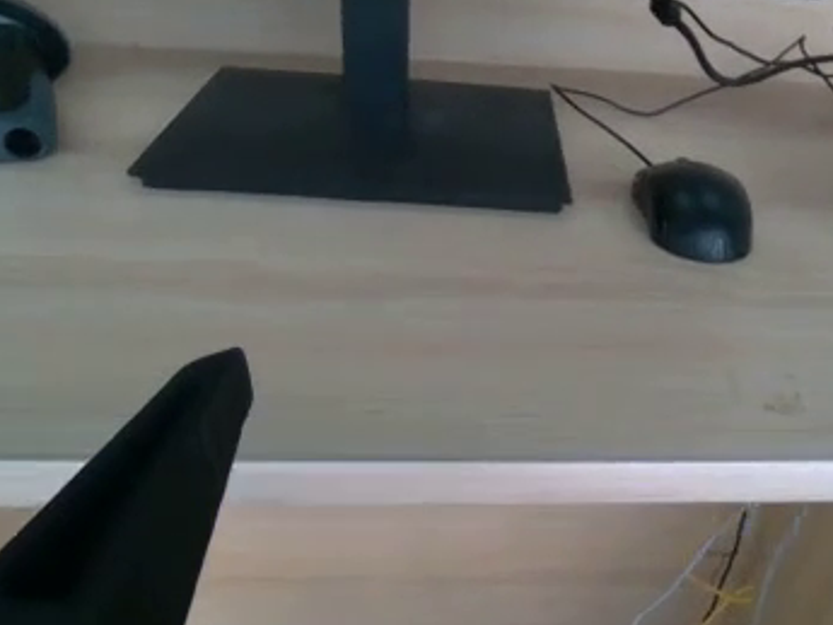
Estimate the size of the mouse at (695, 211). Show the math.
Actual size ≈ 5.4 cm
Edges: (641, 211), (749, 211)
Size in pixels = 749 - 641 = 108 px
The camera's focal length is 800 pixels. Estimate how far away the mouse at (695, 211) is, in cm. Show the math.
Distance from the camera = focal length * actual size / size in pixels = 800 * 5.4 / 108 = 40.0 cm
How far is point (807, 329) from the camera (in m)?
0.344
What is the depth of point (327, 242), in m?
0.369
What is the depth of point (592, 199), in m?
0.440
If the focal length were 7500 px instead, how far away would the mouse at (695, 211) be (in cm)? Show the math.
Distance from the camera = focal length * actual size / size in pixels = 7500 * 5.4 / 108 = 375.0 cm
